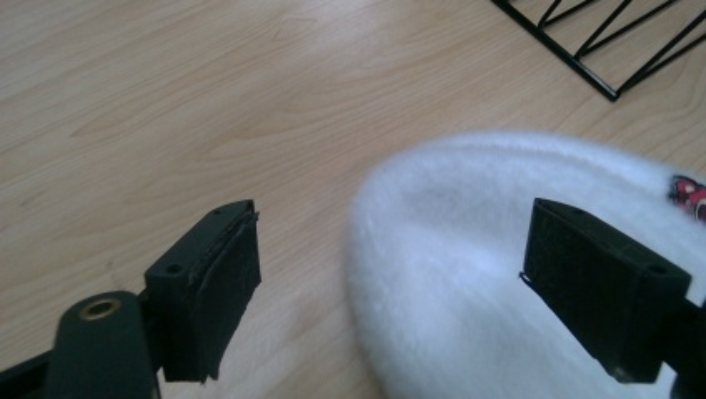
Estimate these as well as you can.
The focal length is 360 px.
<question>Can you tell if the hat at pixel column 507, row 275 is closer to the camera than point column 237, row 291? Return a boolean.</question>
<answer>False</answer>
